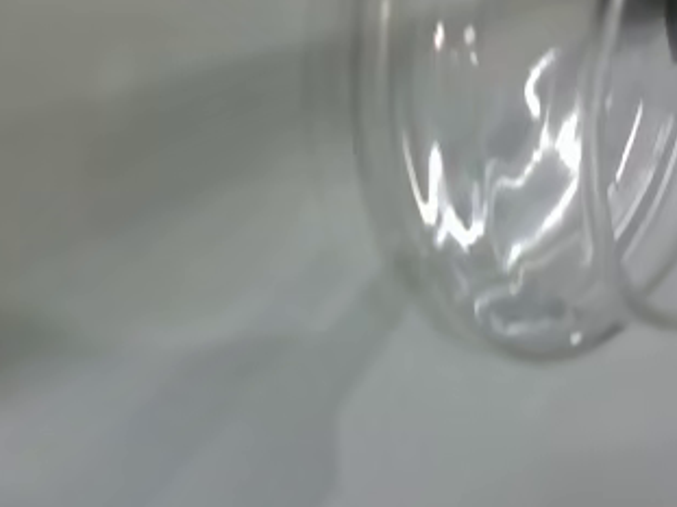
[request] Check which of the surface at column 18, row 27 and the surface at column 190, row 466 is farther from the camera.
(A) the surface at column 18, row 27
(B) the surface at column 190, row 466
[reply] (B) the surface at column 190, row 466
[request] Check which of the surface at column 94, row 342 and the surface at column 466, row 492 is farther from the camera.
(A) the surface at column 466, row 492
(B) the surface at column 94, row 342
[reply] (A) the surface at column 466, row 492
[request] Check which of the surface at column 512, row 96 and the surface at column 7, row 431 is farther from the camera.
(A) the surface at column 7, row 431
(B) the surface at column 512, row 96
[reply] (B) the surface at column 512, row 96
